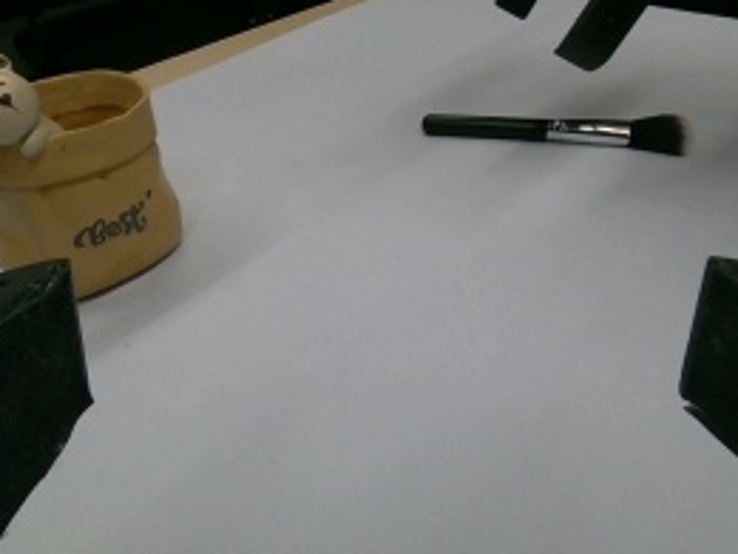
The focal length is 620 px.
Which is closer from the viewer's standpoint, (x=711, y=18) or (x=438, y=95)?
(x=438, y=95)

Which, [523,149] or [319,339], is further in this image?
[523,149]

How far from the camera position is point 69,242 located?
249 mm

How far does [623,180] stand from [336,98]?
0.20m

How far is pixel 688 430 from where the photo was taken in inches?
8.10

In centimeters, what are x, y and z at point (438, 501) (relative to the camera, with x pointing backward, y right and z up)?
(-18.6, 2.1, -6.7)

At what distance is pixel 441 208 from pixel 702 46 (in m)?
0.31

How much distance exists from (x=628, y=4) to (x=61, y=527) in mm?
305

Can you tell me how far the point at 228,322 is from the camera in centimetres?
24.8

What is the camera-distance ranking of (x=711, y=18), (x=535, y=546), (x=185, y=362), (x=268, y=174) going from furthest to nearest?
(x=711, y=18) > (x=268, y=174) > (x=185, y=362) > (x=535, y=546)

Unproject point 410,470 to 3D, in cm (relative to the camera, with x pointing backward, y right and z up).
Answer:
(-19.4, 1.3, -6.1)

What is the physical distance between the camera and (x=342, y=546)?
0.17 m

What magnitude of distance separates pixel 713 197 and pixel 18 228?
32.8 cm

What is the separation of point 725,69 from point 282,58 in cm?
32.8

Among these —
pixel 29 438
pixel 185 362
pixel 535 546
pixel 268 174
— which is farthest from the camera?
pixel 268 174

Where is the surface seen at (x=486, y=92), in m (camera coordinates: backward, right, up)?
(-0.428, 0.081, 0.127)

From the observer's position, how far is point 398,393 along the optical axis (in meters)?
0.22

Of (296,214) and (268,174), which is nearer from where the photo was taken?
(296,214)

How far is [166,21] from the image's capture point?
1303mm

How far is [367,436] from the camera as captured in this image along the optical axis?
0.669 ft

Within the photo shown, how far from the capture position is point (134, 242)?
0.27m

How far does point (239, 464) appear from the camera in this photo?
19.5 centimetres

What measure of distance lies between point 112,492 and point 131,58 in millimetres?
1130
